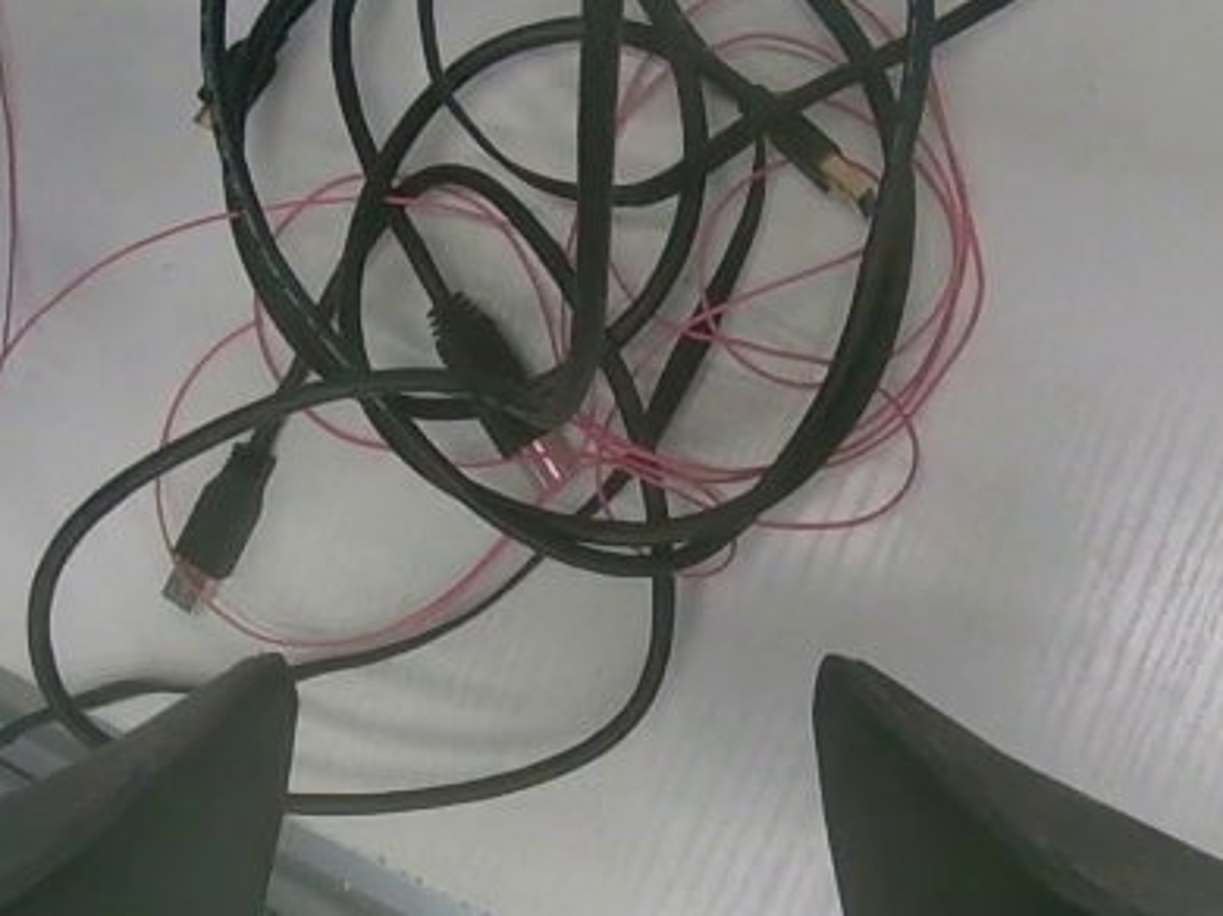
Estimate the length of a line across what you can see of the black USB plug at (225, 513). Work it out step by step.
Real size ≈ 4.9 cm
Opposite edges: (179, 607), (257, 450)
Apparent size = √((257 − 179)² + (607 − 450)²) = 175 px
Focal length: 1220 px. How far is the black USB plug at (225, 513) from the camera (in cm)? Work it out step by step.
Distance = focal length × real size ÷ apparent size = 1220 × 4.9 ÷ 175 = 34.2 cm
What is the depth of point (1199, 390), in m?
0.261
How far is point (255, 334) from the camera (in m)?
0.329
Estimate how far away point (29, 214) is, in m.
0.353
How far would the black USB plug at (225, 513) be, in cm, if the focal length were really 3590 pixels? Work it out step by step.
Distance = focal length × real size ÷ apparent size = 3590 × 4.9 ÷ 175 = 100.5 cm
